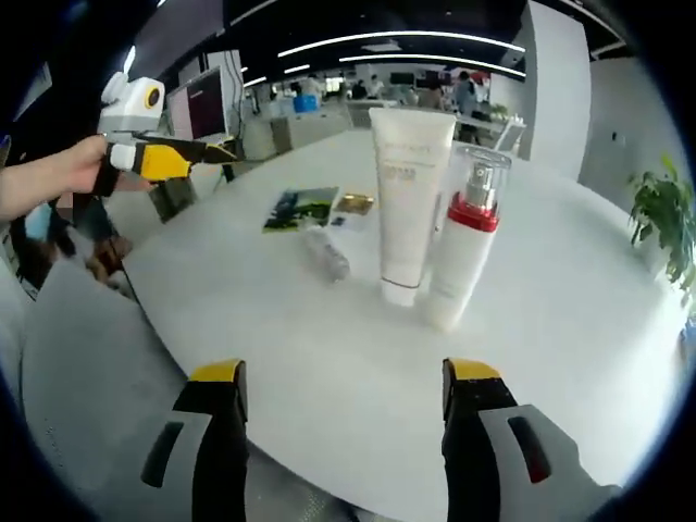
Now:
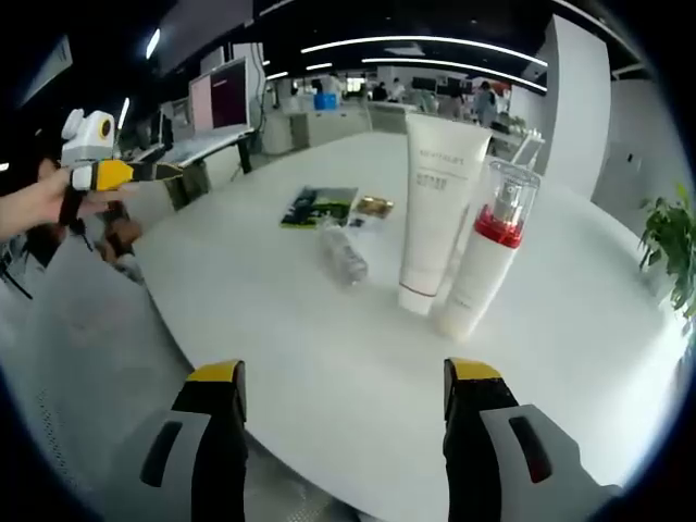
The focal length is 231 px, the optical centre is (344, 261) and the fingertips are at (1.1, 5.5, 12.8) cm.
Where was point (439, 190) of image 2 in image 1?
[409, 181]
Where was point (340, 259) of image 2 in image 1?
[322, 258]
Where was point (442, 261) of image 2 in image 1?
[420, 252]
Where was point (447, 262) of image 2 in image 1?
[425, 252]
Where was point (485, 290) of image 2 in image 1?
[466, 278]
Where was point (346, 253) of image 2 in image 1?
[327, 252]
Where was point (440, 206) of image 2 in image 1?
[412, 196]
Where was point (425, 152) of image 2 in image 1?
[390, 144]
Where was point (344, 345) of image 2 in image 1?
[331, 342]
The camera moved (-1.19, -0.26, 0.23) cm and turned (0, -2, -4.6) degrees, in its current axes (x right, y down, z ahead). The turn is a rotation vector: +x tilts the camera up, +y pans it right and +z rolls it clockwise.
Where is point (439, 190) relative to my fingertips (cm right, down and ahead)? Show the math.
Same point in image 1: (409, 181)
Lens distortion: too large to triangulate
Estimated depth ≈ 15.2 cm
Right of the camera ≈ 7.0 cm
Down from the camera ≈ -5.2 cm
From the fingertips = (right, down, depth) - fingertips = (7.0, -5.2, 15.2) - (1.1, 5.5, 12.8) = (5.9, -10.7, 2.4) cm
If I closed now, would that point be between the fingertips? no
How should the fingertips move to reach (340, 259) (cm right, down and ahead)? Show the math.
Same point in image 1: (322, 258)
Lens distortion: small
Without the rotation = (322, 258) rotated by (0, 2, 4.6) degrees = (330, 257)
Disparity in x = 330 - 340 = -10 px
Pixels from centre = 330 - 344 = -14 px
Depth = (focal length * move right - pixels from centre * move ahead) / disparity = (231 * (-1.19) - (-14) * 0.23) / (-10) = (-274.89 - (-3.22)) / (-10) = -271.67 / (-10) = 27.2 cm
Right of the camera = (x - centre x) * depth / focal length = (340 - 344) * 27.2 / 231 = -0.5 cm
Down from the camera = (y - centre y) * depth / focal length = (259 - 261) * 27.2 / 231 = -0.2 cm
From the fingertips = (right, down, depth) - fingertips = (-0.5, -0.2, 27.2) - (1.1, 5.5, 12.8) = (-1.6, -5.7, 14.4) cm
If I closed now, would that point be between the fingertips? no
